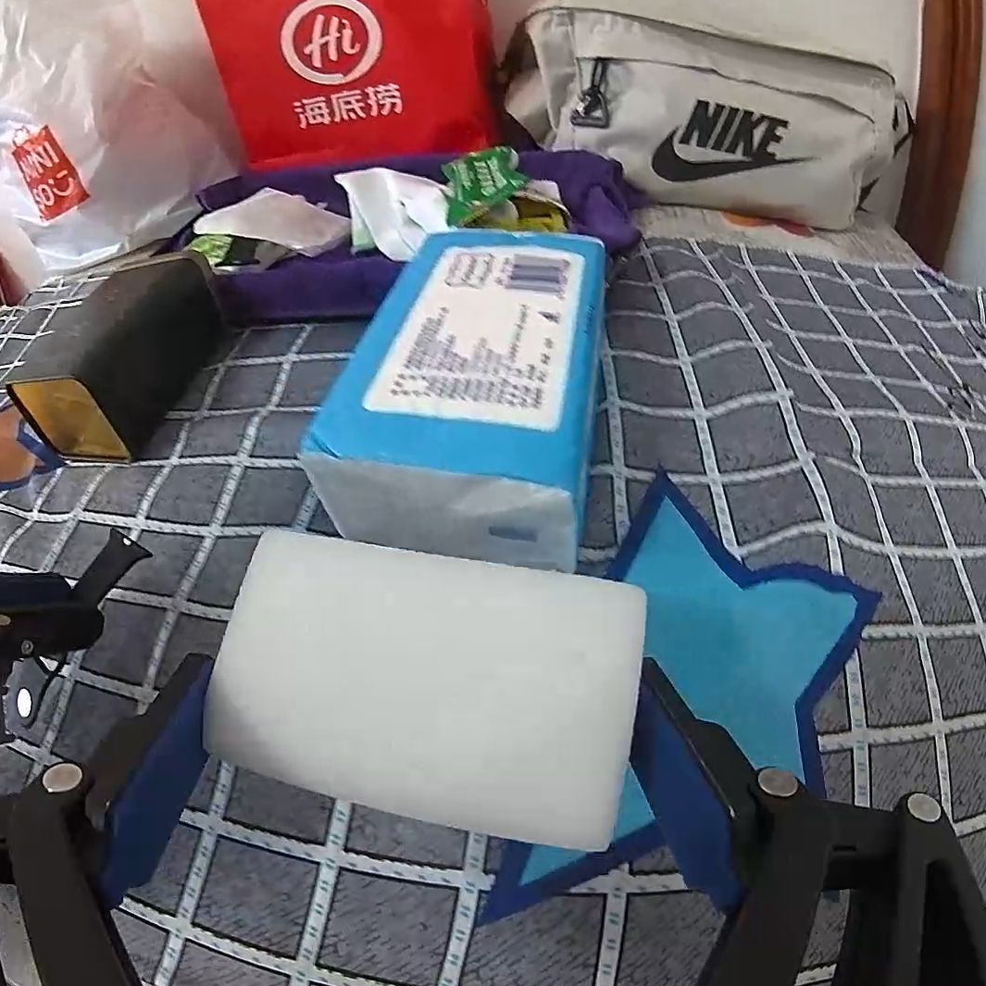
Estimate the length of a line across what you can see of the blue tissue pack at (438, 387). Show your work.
Actual span ≈ 8.9 cm
Opposite edges: (338, 377), (594, 405)
Apparent span = √((594 - 338)² + (405 - 377)²) = 258 px
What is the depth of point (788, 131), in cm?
30.5
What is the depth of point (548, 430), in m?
0.17
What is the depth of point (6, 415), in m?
0.34
